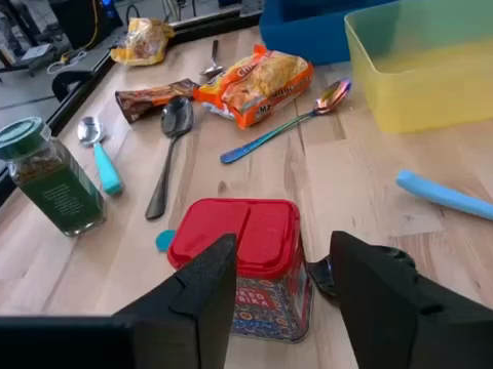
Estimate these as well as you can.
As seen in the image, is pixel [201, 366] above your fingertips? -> no
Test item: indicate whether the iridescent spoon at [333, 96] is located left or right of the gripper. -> right
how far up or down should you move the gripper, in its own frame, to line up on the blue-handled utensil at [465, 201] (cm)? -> down by 3 centimeters
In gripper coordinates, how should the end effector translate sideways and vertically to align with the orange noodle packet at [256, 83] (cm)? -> left by 1 centimeter, then up by 4 centimeters
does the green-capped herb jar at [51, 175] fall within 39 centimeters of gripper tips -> yes
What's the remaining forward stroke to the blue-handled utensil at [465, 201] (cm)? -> 12 centimeters
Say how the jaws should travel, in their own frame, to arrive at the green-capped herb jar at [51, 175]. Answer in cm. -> left by 18 centimeters, then down by 3 centimeters, then forward by 17 centimeters
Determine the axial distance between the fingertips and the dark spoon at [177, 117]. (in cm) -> 33 centimeters
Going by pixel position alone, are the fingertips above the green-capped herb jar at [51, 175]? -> no
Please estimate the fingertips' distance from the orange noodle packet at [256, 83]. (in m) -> 0.31 meters
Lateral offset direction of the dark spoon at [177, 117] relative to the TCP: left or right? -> left
